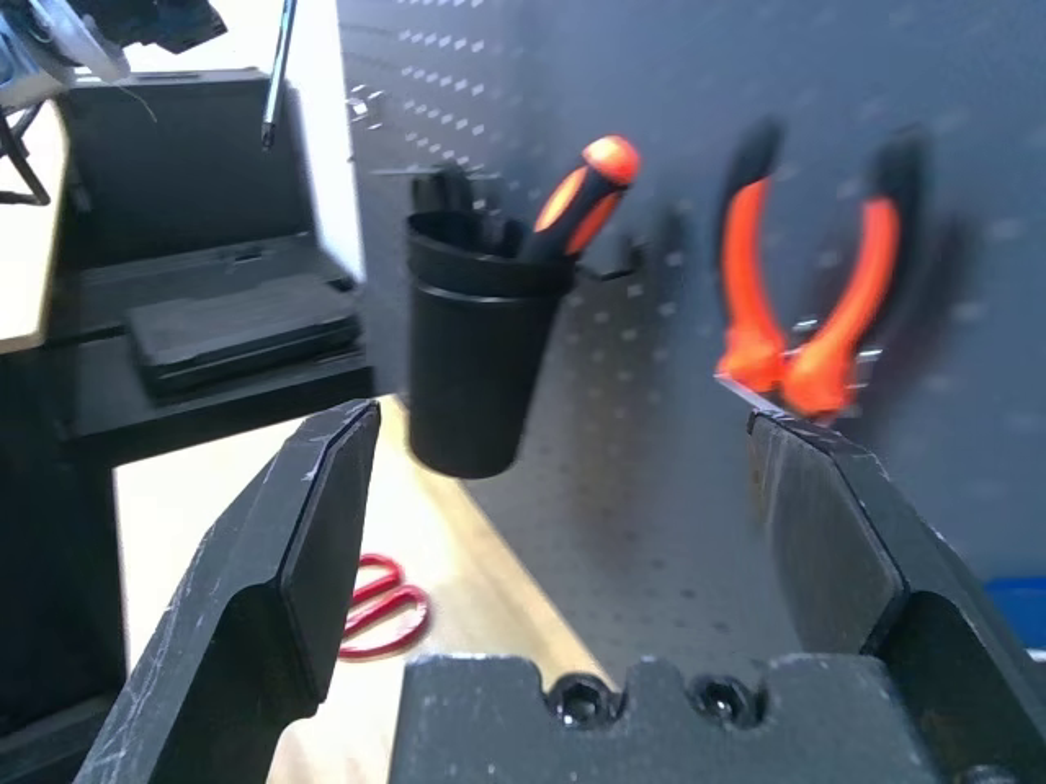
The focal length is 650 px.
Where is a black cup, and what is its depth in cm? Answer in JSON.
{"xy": [484, 309], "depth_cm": 27.9}
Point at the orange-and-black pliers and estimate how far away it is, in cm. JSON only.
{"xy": [811, 376], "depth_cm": 21.1}
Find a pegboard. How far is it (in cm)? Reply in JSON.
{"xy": [623, 505], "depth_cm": 38.0}
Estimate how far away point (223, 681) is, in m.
0.072
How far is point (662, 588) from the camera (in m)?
0.362
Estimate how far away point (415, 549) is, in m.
0.553
